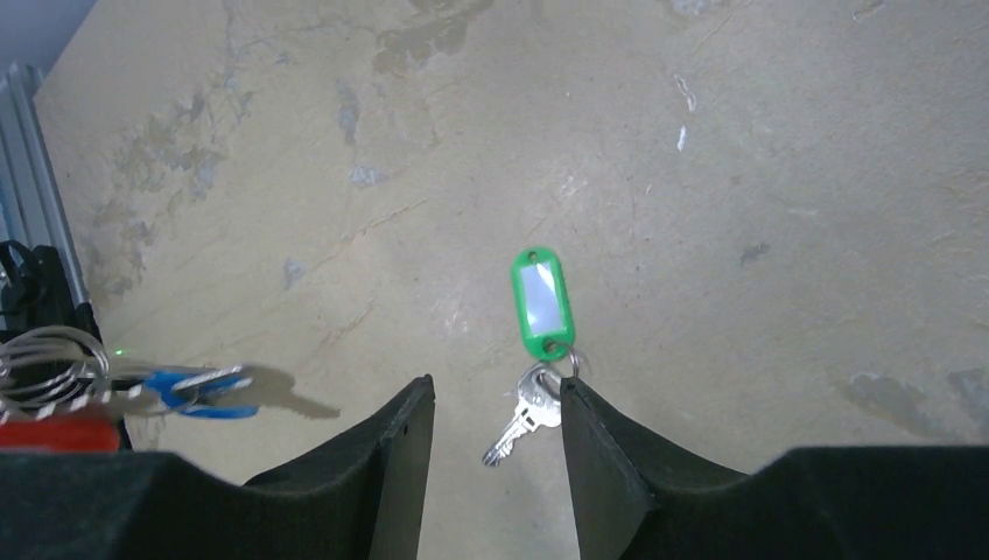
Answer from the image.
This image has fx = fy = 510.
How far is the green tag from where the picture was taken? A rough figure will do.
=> 21 cm.
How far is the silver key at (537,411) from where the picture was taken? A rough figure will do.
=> 21 cm.
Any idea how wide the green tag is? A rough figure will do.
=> 2 cm
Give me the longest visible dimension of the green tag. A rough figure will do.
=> Somewhere around 5 cm.
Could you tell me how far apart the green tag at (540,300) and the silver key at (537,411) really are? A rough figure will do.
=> That's roughly 5 cm.
